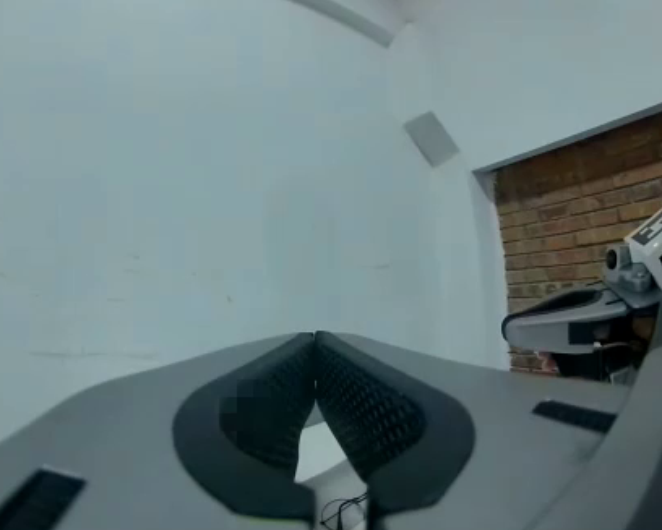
Does the spot at pixel [145, 89] or the spot at pixel [447, 252] sit farther from the camera?
Answer: the spot at pixel [447, 252]
Quick one: depth of the spot at pixel [437, 23], in cm?
Answer: roughly 81.6 centimeters
Camera-to-spot at pixel [529, 339] range, in cm?
Answer: roughly 18.2 centimeters
The spot at pixel [479, 224] vs the spot at pixel [211, 247]: is the first one nearer the camera? Yes or no?
Answer: no
How much distance separates the camera from the spot at pixel [346, 245], in cm?
Answer: roughly 73.2 centimeters
Distance between the spot at pixel [346, 245] and the spot at pixel [529, 339] please
In cm, please.
Answer: roughly 57.8 centimeters
Please give distance of the spot at pixel [437, 23] from the spot at pixel [211, 247]. In cm, please.
Answer: roughly 145.6 centimeters
How much is the distance from the spot at pixel [479, 224] to the spot at pixel [447, 252], in cm?
Answer: roughly 17.5 centimeters
